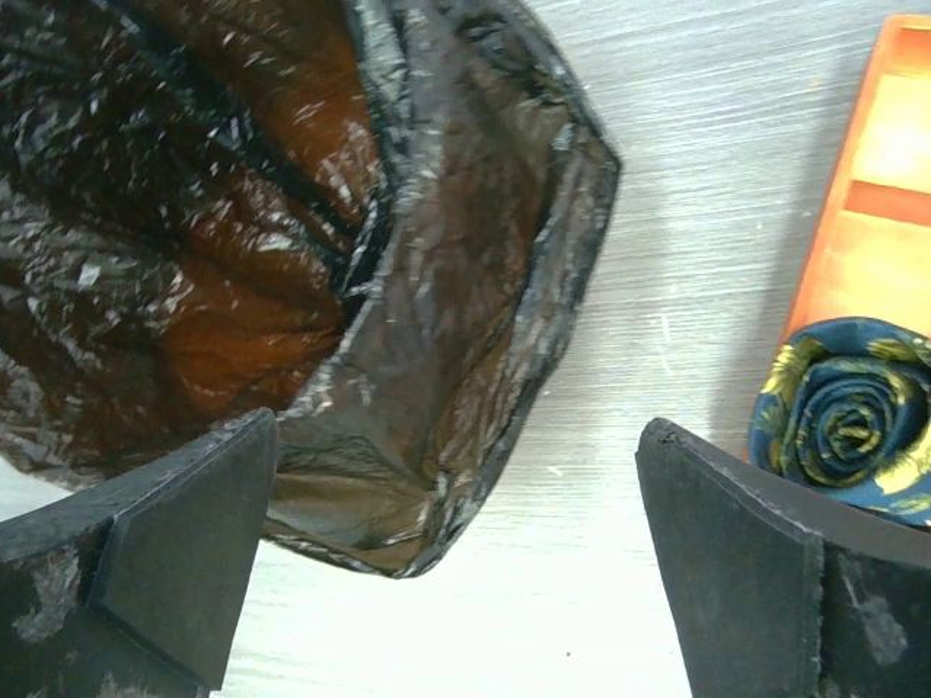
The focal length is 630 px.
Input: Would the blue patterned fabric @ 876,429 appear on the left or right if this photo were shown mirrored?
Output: Left.
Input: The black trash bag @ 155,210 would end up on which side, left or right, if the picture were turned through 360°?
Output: Left.
